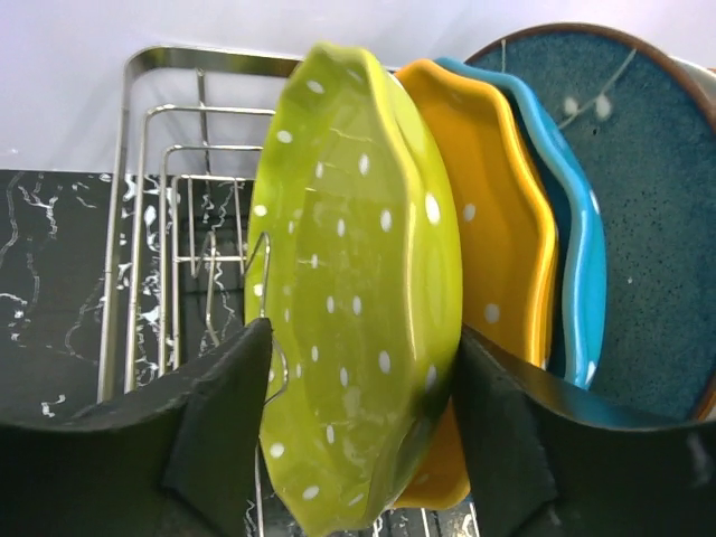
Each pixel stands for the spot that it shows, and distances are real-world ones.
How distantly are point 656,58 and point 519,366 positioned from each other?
11.6cm

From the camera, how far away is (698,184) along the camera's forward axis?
0.133 m

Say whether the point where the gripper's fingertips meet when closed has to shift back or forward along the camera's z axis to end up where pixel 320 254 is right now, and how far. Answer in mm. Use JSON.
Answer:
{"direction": "forward", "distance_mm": 27}

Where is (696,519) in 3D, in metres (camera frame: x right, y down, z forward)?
(0.033, 0.025, 0.043)

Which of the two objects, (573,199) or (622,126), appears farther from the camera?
(622,126)

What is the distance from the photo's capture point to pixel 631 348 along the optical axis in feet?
0.498

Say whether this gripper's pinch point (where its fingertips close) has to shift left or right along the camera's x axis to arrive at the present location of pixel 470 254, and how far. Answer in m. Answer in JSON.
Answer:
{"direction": "right", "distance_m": 0.037}

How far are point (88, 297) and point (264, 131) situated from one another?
15.1 centimetres

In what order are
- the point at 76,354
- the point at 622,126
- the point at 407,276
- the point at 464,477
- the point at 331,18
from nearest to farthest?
the point at 407,276
the point at 464,477
the point at 622,126
the point at 331,18
the point at 76,354

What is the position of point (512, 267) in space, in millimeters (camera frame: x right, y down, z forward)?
(45, -2, 130)

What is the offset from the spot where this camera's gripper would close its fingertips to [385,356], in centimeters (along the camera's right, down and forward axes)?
(0.8, 0.4, -2.5)

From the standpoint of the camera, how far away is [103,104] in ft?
0.829

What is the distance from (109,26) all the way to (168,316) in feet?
0.530

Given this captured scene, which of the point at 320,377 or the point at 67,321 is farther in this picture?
the point at 67,321

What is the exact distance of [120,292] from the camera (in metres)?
0.274

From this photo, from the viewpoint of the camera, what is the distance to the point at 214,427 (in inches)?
3.65

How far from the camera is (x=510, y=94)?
0.147 m

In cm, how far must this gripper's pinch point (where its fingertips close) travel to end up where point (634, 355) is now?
9.6

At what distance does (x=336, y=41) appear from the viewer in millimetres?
240

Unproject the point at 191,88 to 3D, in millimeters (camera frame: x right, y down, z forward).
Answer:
(-97, -105, 248)

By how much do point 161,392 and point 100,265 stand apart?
232 millimetres

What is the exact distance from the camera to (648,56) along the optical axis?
5.66 inches

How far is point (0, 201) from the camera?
27.8cm

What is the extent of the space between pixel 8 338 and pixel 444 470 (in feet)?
0.831

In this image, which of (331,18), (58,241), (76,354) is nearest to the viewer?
(331,18)

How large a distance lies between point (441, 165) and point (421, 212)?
0.023m

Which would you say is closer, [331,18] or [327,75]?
[327,75]
